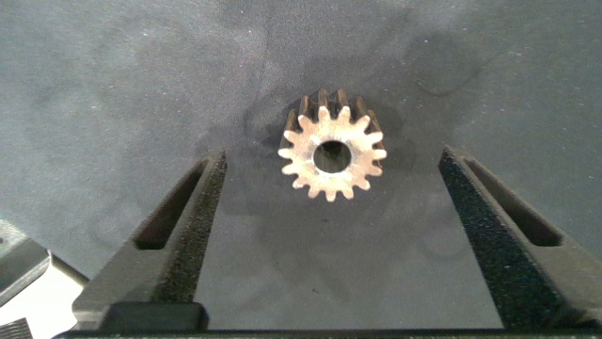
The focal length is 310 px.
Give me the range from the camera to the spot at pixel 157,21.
123mm
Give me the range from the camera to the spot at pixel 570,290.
66mm
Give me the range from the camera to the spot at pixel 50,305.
269mm
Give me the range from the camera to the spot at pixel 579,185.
153mm
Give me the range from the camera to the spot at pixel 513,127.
139mm
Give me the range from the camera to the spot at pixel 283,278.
195mm
